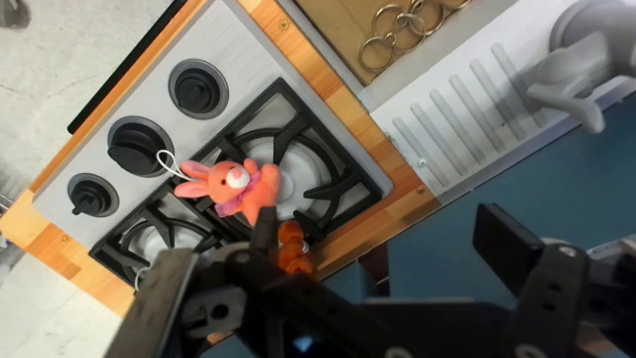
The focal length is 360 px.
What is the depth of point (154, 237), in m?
0.37
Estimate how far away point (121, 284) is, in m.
0.43
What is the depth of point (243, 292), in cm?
10.1
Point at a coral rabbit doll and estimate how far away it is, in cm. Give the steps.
Pixel: (239, 187)
Edges: (220, 216), (233, 162)
Apparent size = √((233 - 220)² + (216 - 162)²) = 56 px
Real size ≈ 4.7 cm
Distance = focal length · real size / apparent size = 360 · 4.7 / 56 = 30.2 cm
